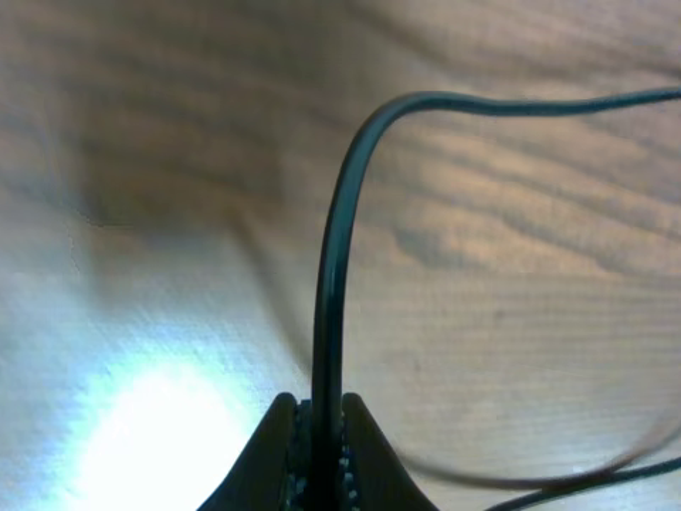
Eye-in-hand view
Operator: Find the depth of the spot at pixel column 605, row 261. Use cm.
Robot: 19.4
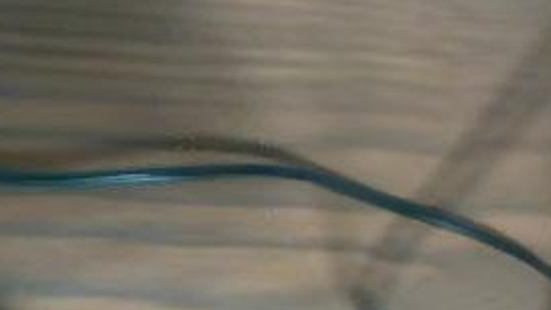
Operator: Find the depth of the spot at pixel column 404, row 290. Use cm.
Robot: 25.3
